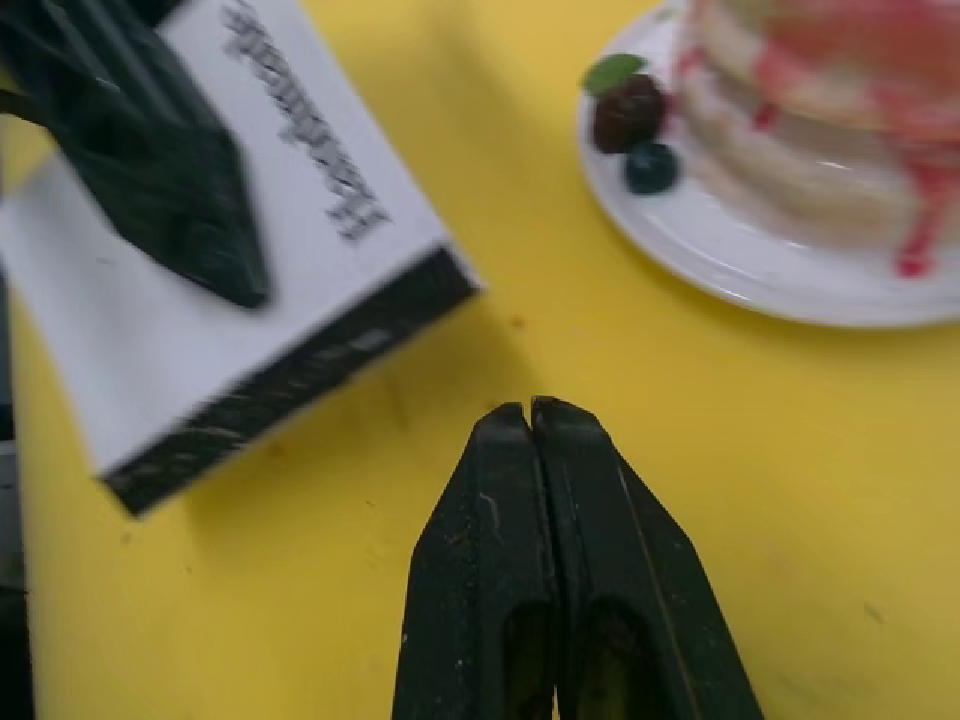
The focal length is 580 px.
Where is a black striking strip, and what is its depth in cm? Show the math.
Location: (435, 285)
Endpoints: (275, 362), (304, 405)
Size in the image = √((304 - 275)² + (405 - 362)²) = 52 px
Real size ≈ 1.0 cm
Distance = focal length × real size / size in the image = 580 × 1.0 / 52 = 11.2 cm
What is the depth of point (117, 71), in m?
0.098
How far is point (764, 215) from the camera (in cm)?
13.2
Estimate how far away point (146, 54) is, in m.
0.102
